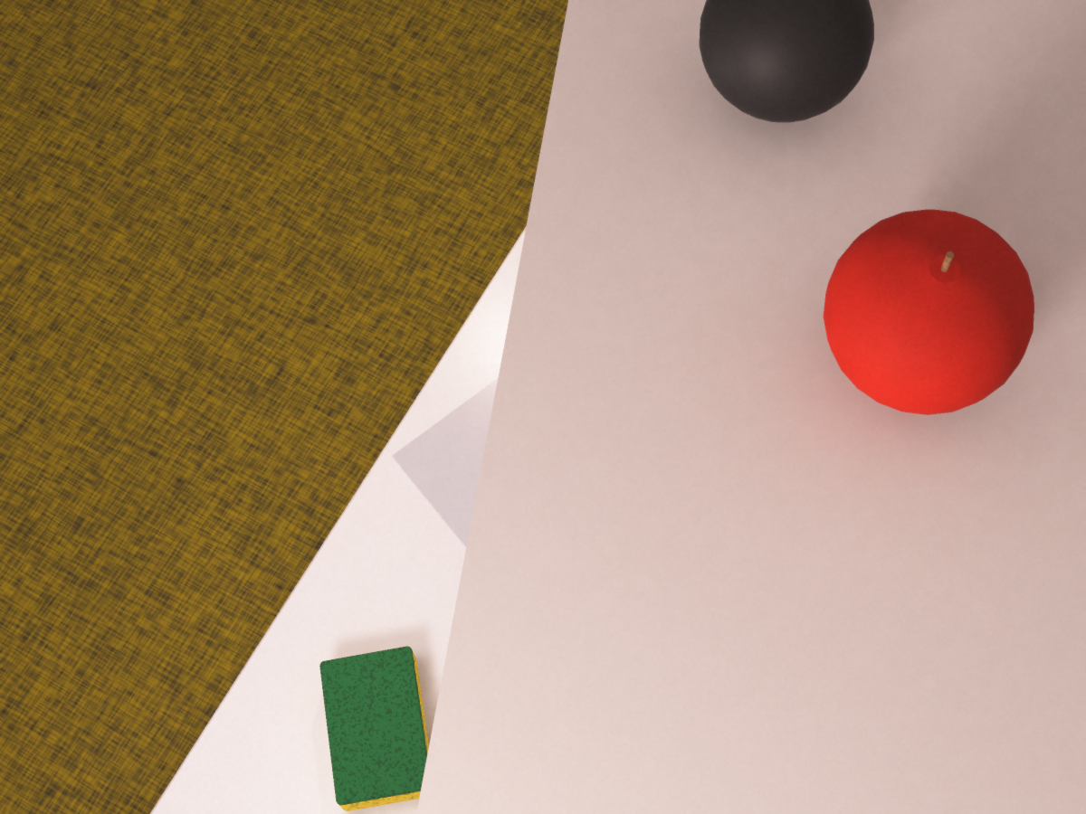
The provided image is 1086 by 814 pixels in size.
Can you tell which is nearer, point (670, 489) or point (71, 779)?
point (670, 489)

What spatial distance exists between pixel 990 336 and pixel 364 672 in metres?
0.79

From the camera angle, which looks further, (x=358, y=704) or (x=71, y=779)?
(x=71, y=779)

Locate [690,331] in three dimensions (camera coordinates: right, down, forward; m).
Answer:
(0.056, -0.029, 0.633)

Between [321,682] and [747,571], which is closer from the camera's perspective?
[747,571]

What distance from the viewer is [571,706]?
1.904 feet

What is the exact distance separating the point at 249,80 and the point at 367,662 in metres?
1.20

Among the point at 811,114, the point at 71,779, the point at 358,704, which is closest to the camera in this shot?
the point at 811,114

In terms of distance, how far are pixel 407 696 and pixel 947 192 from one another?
722 millimetres

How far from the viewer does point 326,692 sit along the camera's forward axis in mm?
1258

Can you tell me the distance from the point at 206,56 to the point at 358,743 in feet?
4.25

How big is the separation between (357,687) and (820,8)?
77.9cm

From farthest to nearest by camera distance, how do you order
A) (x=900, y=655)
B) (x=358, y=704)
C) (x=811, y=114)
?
(x=358, y=704), (x=811, y=114), (x=900, y=655)

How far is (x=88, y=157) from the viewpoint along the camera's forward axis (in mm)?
2214

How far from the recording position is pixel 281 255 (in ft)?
7.04

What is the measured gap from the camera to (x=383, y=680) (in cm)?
125.9

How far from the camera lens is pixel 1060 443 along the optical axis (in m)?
0.61

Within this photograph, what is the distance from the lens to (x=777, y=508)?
0.60 meters

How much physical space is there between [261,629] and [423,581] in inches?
27.04

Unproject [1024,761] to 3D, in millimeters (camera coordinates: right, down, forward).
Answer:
(163, 120, 567)

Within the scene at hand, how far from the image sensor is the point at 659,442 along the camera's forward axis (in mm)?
616

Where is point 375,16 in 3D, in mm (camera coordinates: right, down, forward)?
(-229, -533, 2280)

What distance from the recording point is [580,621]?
0.59m
